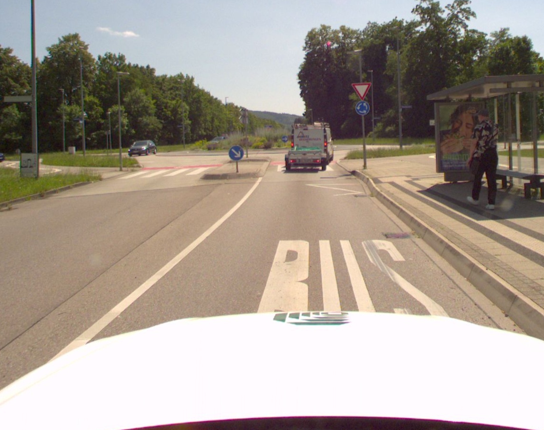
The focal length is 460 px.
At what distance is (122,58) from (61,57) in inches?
401

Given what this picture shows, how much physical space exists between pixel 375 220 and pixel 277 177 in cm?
944

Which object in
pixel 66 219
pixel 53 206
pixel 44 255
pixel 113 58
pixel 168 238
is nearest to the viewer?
pixel 44 255

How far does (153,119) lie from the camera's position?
2970 inches

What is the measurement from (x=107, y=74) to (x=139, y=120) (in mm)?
10179

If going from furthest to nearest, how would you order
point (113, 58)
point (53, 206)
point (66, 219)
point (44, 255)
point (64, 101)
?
point (113, 58) → point (64, 101) → point (53, 206) → point (66, 219) → point (44, 255)

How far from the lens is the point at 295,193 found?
12829mm

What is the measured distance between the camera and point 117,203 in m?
12.4

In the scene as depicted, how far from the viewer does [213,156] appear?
115 feet

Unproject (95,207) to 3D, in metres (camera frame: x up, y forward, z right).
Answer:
(0.24, 11.83, -4.33)

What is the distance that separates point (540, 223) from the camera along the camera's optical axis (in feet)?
21.3

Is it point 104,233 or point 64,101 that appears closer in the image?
point 104,233

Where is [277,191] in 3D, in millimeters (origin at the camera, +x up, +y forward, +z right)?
(683, 13226, 193)

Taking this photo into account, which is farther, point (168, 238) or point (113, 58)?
point (113, 58)

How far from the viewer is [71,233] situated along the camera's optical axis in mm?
8423

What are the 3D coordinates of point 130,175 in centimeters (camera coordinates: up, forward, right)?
(193, 2240, -667)

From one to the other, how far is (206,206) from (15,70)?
74260 mm

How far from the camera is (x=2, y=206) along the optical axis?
1323 centimetres

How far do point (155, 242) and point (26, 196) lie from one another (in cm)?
964

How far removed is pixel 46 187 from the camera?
1604 cm

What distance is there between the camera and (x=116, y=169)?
2622 cm

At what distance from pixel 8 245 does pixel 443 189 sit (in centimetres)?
889

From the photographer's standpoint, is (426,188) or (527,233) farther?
(426,188)
